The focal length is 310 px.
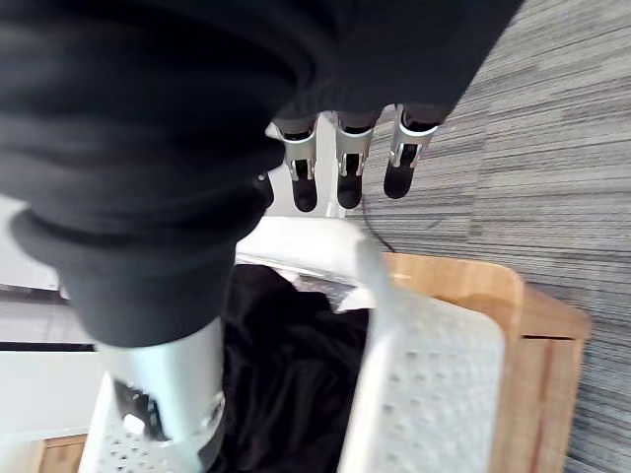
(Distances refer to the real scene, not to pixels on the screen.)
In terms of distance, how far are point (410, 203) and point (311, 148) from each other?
583mm

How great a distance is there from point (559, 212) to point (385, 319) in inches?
20.90

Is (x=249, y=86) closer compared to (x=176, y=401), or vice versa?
(x=249, y=86)

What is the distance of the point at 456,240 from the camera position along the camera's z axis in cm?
58.3

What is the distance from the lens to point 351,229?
0.140 m

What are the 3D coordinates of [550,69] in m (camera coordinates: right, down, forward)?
(0.431, -0.314, 0.533)

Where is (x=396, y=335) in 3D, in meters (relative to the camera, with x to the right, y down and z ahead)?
(0.034, 0.030, 0.110)

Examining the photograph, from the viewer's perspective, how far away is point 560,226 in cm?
47.7

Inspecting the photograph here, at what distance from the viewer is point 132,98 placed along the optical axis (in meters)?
0.040

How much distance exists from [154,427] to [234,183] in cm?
6.2

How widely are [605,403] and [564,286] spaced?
0.158m

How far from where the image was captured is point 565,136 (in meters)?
0.497

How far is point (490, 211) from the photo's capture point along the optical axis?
0.553m

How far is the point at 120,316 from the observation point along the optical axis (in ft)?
0.202

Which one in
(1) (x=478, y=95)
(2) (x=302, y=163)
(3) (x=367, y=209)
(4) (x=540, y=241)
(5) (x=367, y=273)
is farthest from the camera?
(3) (x=367, y=209)

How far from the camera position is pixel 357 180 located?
0.170 meters

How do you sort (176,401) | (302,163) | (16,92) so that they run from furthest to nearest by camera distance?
(302,163)
(176,401)
(16,92)

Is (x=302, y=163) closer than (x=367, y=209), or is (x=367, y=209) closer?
(x=302, y=163)

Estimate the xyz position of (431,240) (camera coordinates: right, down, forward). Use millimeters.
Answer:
(260, -21, 619)

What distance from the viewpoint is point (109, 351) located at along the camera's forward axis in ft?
0.224

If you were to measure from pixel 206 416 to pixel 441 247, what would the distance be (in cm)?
60.2

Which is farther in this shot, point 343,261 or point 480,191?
point 480,191

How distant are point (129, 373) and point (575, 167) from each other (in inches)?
25.11
